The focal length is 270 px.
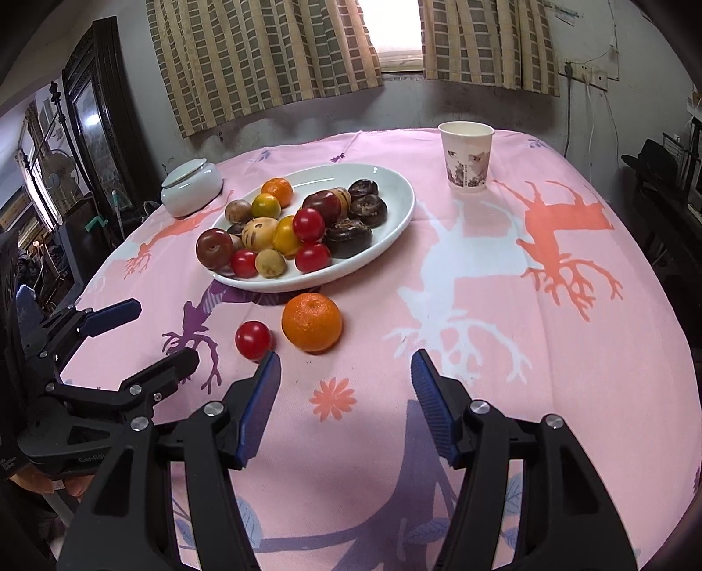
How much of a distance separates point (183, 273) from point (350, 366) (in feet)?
0.88

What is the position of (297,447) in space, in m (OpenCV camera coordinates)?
(-0.032, 0.104, 0.151)

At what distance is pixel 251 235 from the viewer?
0.879 feet

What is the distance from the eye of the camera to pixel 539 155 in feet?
1.13

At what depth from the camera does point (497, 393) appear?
14.4 cm

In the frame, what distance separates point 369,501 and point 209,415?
0.367ft

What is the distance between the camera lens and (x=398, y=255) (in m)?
0.26

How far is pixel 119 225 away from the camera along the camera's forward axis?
1.16m

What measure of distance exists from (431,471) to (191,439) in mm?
131

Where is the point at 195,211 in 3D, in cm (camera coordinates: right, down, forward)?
(-30.2, -15.0, 45.9)

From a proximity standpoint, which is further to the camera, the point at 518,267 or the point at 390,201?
the point at 390,201

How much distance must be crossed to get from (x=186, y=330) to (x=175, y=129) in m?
1.34

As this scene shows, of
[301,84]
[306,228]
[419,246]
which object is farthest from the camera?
[301,84]

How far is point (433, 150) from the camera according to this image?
402 mm

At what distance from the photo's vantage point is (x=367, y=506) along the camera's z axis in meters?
0.12

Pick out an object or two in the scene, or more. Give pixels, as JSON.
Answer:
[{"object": "dark cabinet", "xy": [105, 110]}]

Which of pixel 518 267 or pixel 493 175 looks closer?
pixel 518 267

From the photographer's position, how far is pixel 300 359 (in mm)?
199
